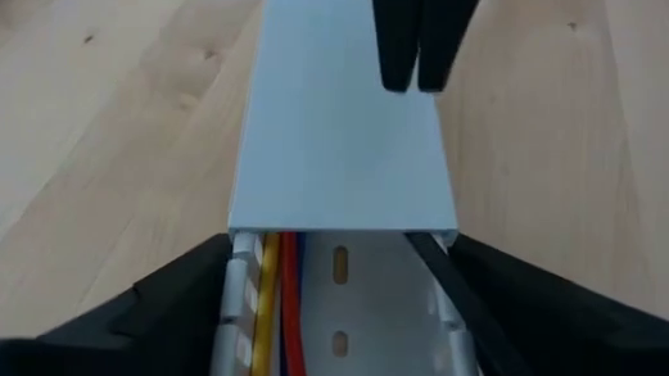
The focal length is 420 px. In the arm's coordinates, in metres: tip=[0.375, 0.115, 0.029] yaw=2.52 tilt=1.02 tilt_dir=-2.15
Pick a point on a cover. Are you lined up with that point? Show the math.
Cover: at (340, 112)
Spot straight below the gripper: (344, 251)
Error right in the picture ~ 0.001 m
Error up in the picture ~ 0.028 m
Picture right, in the arm's axes = (cos(yaw), sin(yaw)) = (cos(2.52), sin(2.52)) = (-0.813, 0.582)
Picture up, in the arm's axes = (-sin(yaw), cos(yaw)) = (-0.582, -0.813)
Move = error right * picture right + error up * picture up = 0.001 * (-0.813, 0.582) + 0.028 * (-0.582, -0.813) = (-0.017, -0.022) m
Target = tip + move = (0.375, 0.115) + (-0.017, -0.022) = (0.358, 0.093) m
Length of the move = sqrt((-0.017)**2 + (-0.022)**2) = 0.028 m
Lined up (within 0.02 m)? 0.028 >= 0.02, so no
